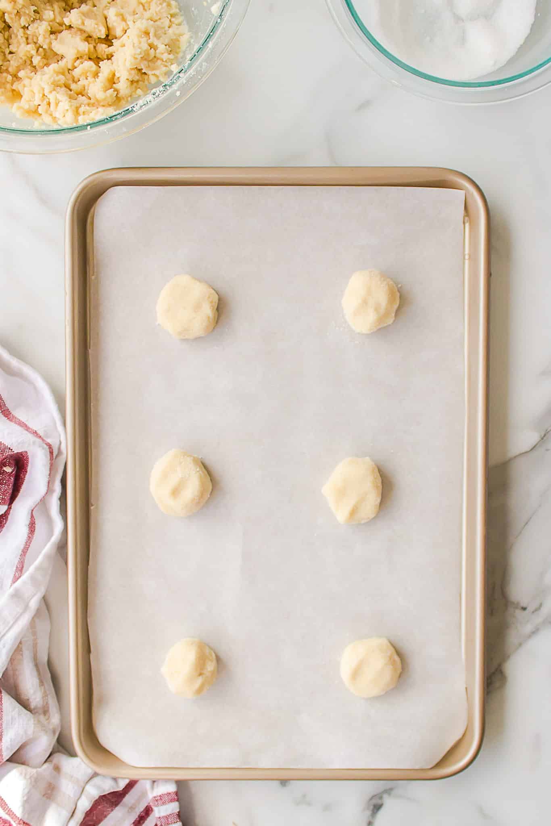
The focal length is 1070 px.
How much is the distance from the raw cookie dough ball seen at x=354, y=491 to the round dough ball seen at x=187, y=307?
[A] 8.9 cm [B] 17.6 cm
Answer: [B] 17.6 cm
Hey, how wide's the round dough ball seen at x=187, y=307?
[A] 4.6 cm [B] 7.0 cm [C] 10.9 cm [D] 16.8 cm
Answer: [A] 4.6 cm
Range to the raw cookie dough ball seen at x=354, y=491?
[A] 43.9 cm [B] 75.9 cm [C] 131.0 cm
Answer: [B] 75.9 cm
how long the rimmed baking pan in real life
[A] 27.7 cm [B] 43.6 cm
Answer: [B] 43.6 cm
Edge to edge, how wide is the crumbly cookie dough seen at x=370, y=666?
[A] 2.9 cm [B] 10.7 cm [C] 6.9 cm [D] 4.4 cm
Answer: [D] 4.4 cm
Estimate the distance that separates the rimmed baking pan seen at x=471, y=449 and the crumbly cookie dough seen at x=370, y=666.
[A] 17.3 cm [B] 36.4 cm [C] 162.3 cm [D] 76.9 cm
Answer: [A] 17.3 cm
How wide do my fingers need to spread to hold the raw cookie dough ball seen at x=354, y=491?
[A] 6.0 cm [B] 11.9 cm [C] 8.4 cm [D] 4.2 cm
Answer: [D] 4.2 cm
